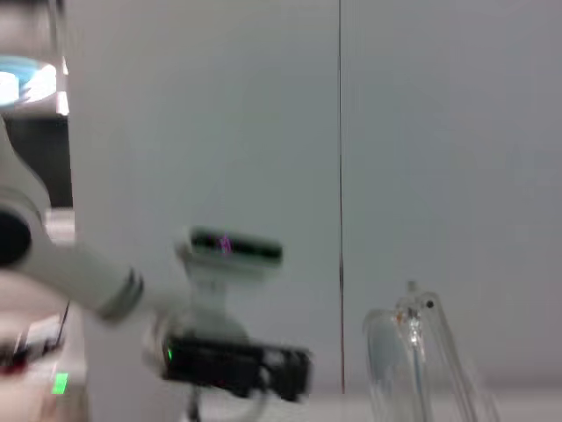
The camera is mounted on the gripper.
the depth at the spot at pixel 523,298 in cm?
81.3
What is the depth value of the spot at pixel 543,282 in cm?
80.8
For this image, determine the depth of the spot at pixel 269,152. In cm, please.
76.8
What is the distance between the spot at pixel 269,152 and the spot at pixel 543,282, measured point to point in cm?
45.7
What's the camera depth reading for the spot at pixel 306,207 in cm?
78.3
